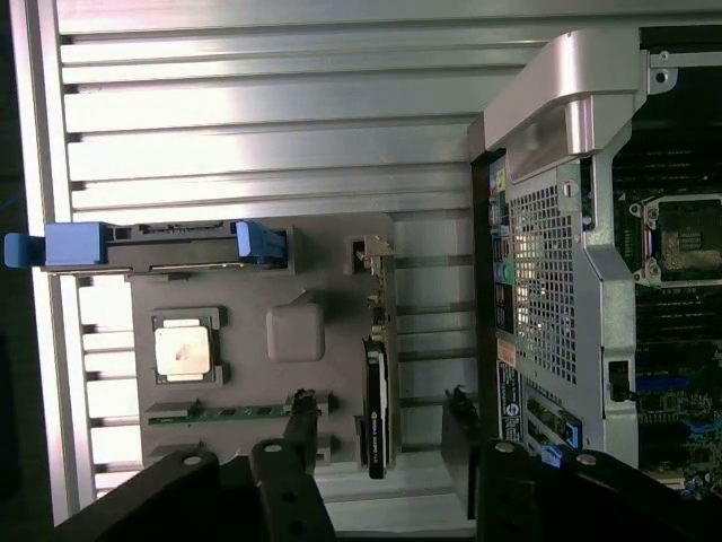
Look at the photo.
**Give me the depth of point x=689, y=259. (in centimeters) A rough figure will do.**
36

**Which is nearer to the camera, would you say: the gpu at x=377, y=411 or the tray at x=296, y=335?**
tray

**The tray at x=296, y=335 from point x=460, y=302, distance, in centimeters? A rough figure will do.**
19

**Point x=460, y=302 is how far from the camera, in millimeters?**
379

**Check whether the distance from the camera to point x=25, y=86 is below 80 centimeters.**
Yes.

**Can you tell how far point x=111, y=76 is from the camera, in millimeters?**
368

